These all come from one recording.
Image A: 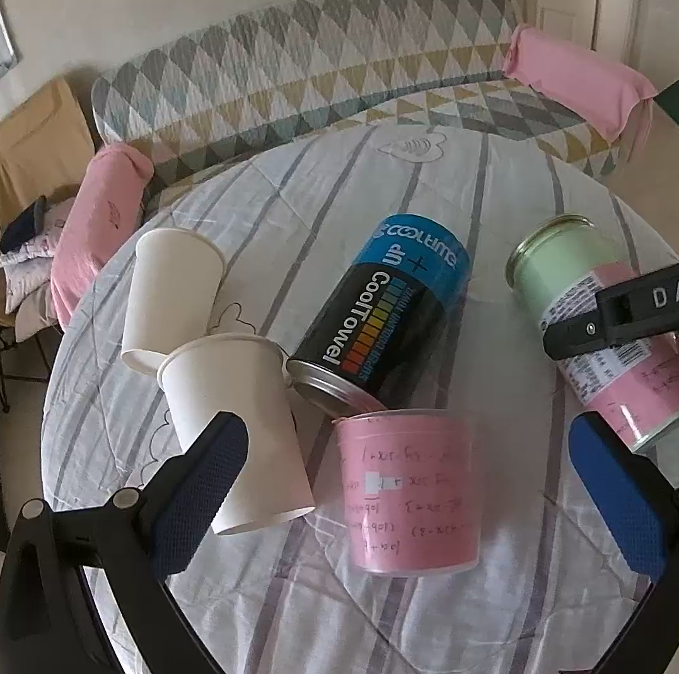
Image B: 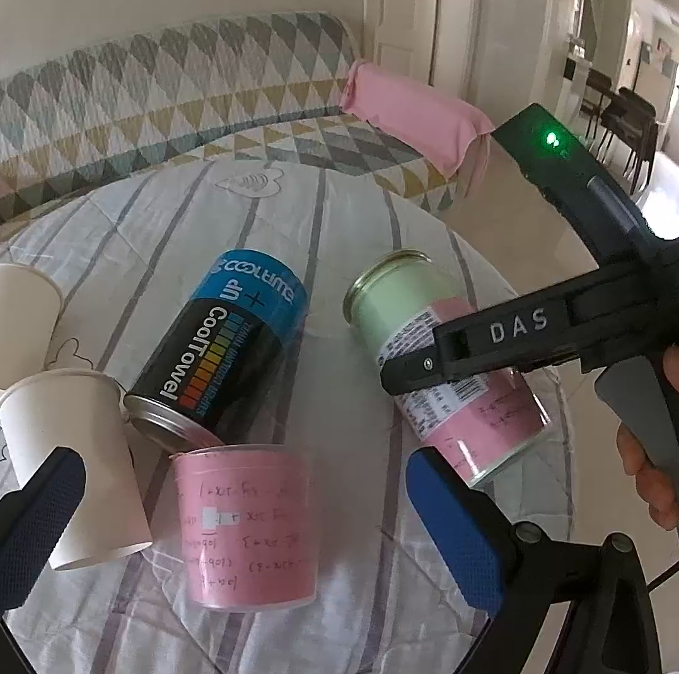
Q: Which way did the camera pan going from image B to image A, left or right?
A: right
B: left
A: B
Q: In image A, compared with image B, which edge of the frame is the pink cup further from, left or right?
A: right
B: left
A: B
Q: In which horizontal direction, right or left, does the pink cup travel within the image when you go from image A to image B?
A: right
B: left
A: B
